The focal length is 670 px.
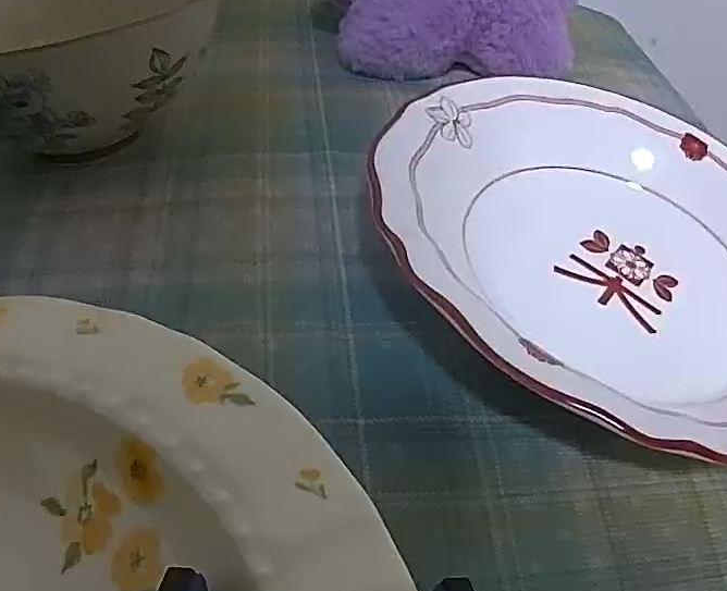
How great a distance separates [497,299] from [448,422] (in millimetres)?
46

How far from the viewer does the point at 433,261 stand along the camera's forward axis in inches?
6.85

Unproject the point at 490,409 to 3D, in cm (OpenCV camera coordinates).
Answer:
(3.5, 3.1, 18.1)

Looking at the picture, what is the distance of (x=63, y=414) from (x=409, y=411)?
0.090m

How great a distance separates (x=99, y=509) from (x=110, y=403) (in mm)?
23

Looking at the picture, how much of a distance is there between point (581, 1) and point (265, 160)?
0.317m

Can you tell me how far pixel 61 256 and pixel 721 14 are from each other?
1.626ft

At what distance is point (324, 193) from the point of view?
0.792ft

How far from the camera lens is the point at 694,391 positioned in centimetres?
18.7

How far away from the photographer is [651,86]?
347mm

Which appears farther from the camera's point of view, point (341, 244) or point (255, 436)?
point (341, 244)

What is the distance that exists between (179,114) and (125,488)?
0.192 m

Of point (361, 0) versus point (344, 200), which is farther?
point (361, 0)

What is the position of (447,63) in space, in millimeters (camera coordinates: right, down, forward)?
(41, -114, 312)

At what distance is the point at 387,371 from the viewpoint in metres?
0.187

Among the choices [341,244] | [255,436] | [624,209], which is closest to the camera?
[255,436]

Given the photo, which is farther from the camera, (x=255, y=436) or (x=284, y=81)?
(x=284, y=81)

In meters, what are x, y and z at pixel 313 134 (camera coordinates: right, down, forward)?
(-0.019, -0.066, 0.268)

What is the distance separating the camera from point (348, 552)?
0.363 ft

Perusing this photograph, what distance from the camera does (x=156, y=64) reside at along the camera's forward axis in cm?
20.7

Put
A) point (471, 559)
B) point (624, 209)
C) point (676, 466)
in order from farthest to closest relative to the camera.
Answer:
point (624, 209) > point (676, 466) > point (471, 559)

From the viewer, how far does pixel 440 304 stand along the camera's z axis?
16.2 centimetres

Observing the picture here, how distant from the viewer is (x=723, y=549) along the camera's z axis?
0.157 metres
